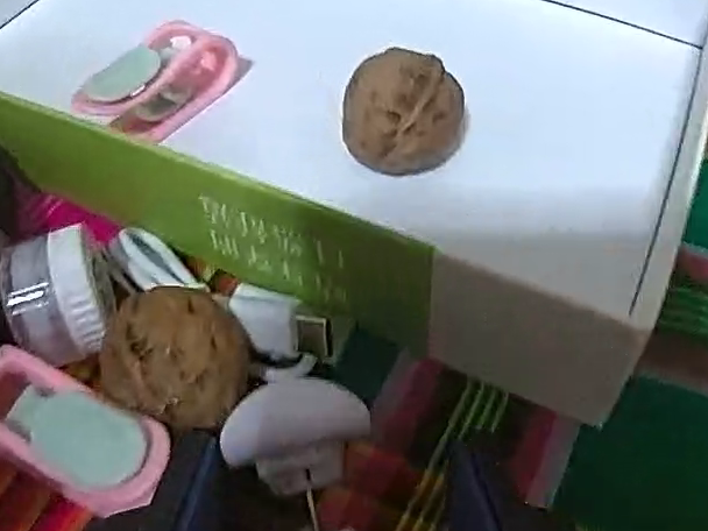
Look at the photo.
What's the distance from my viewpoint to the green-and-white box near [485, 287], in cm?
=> 11.7 centimeters.
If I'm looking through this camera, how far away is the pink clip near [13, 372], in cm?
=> 12.6 centimeters.
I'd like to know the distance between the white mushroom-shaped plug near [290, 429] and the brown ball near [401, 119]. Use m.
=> 0.079 meters.
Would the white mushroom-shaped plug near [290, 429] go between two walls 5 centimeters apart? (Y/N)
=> Y.
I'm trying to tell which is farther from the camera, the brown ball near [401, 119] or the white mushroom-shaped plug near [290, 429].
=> The brown ball.
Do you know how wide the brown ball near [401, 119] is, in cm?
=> 2.8 centimeters.
